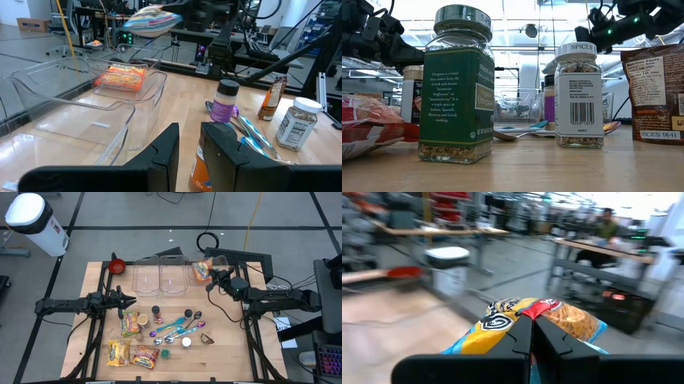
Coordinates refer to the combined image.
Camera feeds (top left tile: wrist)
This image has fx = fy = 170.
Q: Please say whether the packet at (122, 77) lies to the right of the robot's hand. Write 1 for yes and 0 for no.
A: 0
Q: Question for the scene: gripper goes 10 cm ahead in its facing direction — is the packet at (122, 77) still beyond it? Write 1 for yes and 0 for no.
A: 1
